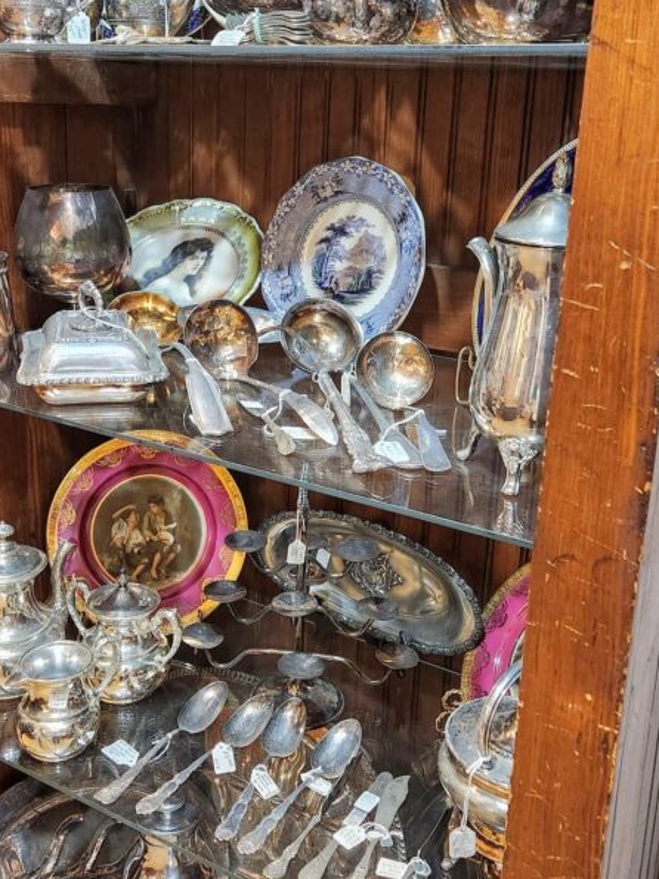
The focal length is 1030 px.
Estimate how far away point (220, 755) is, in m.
1.264
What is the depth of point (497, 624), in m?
1.201
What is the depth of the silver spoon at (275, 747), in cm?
124.5
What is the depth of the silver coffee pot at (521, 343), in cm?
85.7
